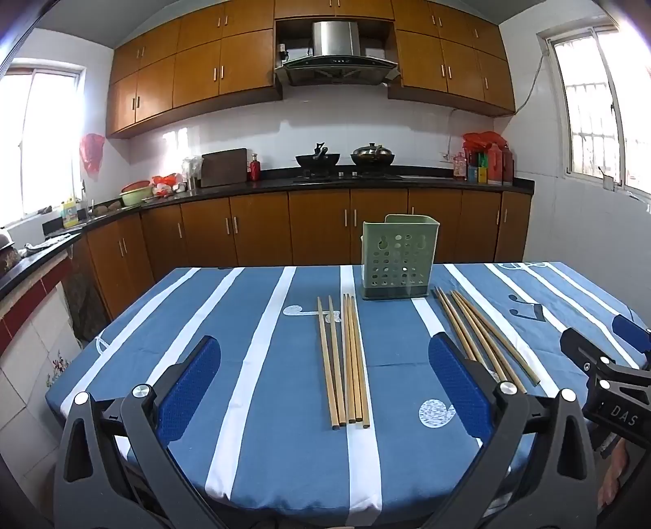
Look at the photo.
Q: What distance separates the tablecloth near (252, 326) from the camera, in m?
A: 0.387 m.
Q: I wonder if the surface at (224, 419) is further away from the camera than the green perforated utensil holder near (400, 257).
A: No.
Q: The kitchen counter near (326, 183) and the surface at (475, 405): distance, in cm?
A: 151.6 cm.
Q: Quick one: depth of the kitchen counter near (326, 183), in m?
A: 1.479 m.
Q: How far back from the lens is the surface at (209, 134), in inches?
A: 71.7 in.
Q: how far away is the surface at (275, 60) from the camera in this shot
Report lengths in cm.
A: 133.2 cm.
